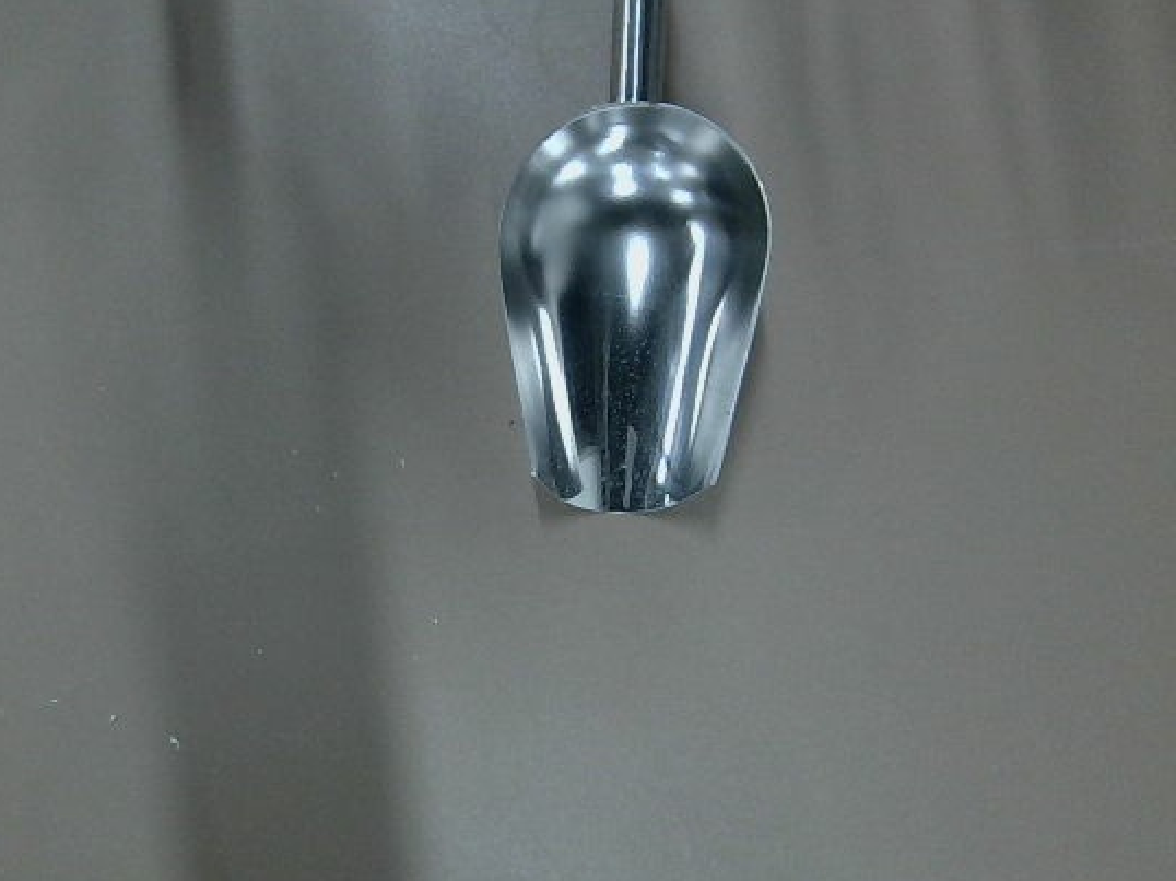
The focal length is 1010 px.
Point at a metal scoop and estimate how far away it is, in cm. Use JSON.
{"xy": [634, 315], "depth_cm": 36.7}
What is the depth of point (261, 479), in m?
0.403
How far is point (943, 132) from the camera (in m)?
0.393
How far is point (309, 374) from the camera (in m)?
0.404
